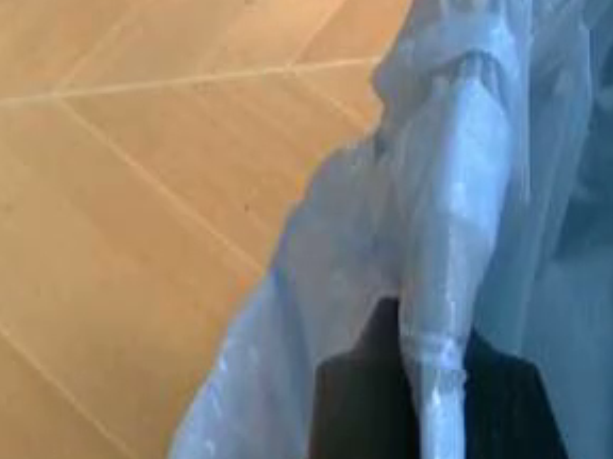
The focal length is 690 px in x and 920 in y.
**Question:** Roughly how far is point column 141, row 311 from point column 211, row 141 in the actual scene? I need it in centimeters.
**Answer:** around 12.9cm

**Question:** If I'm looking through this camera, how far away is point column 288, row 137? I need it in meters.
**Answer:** around 0.574m

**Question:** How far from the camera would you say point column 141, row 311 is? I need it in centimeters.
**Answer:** around 49.8cm

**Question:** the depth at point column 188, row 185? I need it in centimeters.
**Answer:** around 55.1cm

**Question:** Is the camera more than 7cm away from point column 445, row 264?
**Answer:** yes

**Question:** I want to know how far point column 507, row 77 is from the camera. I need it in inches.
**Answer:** around 4.4in

